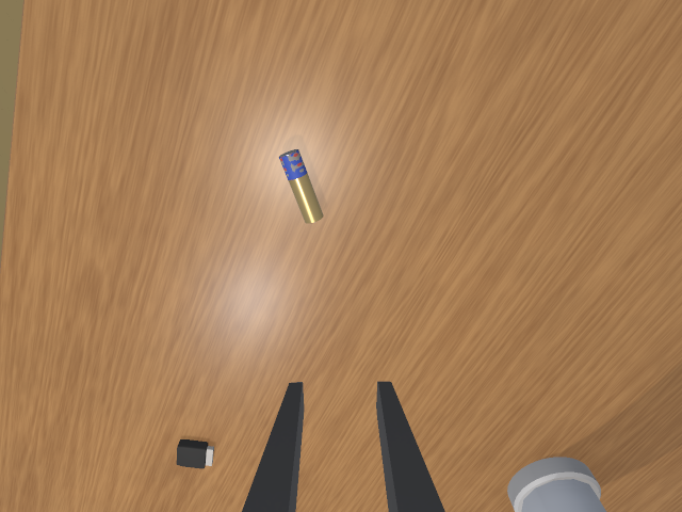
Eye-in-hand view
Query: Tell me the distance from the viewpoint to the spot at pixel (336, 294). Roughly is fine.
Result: around 32 centimetres
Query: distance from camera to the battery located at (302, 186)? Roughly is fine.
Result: around 27 centimetres
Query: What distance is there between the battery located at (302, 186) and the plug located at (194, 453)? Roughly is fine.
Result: around 29 centimetres
